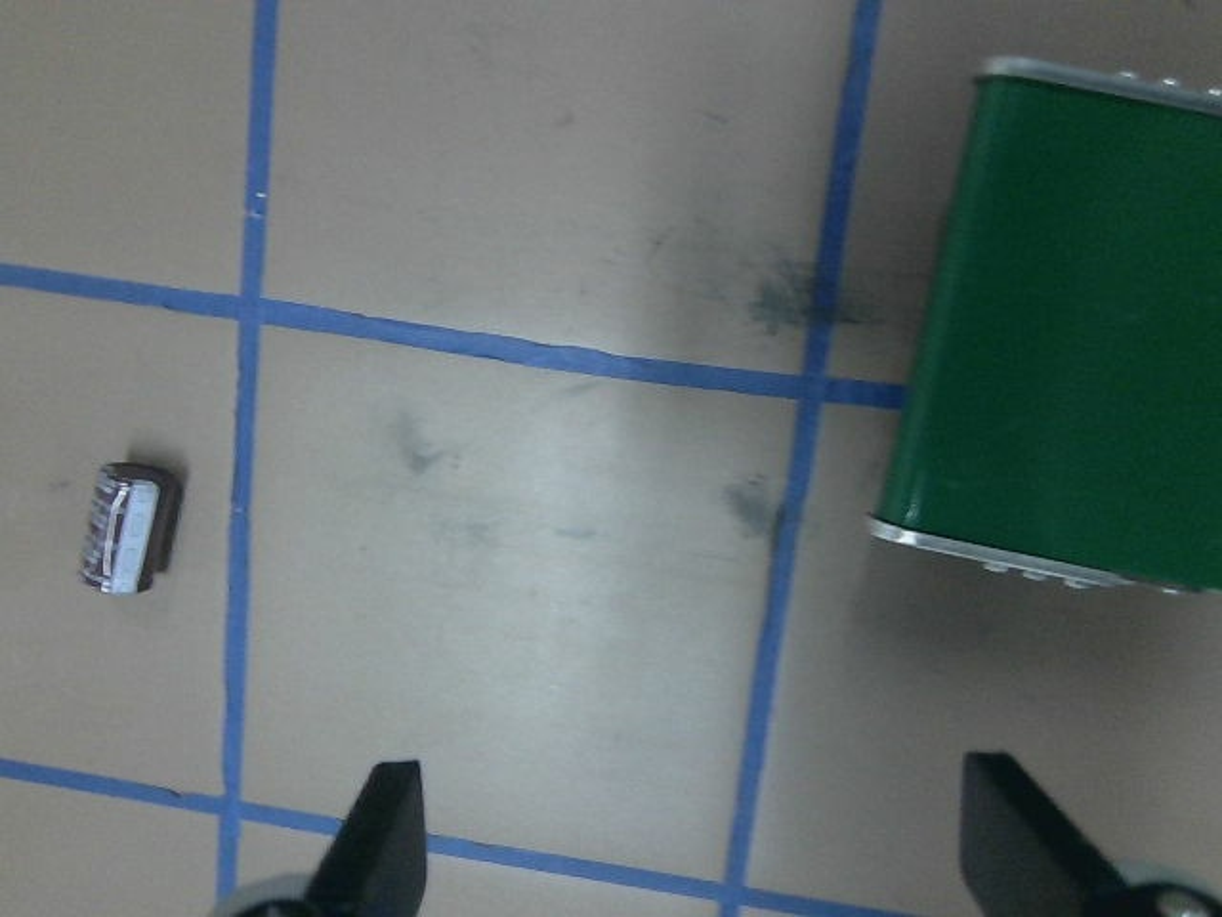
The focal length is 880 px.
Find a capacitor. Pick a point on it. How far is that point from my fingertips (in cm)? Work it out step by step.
Where the fingertips would meet: pixel (684, 778), depth ≈ 16.0 cm
Capacitor: pixel (138, 497), depth ≈ 37.1 cm
Forward = object depth - fingertip depth = 37.1 - 16.0 = 21.1 cm
Right of the fingertips ≈ -21.4 cm
Down from the fingertips ≈ -4.1 cm
Total distance = √(forward² + right² + down²) = √(21.1² + (-21.4)² + (-4.1)²) = 30.3 cm
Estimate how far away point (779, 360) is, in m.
0.37
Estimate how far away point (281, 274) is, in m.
0.38
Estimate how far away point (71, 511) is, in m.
0.40
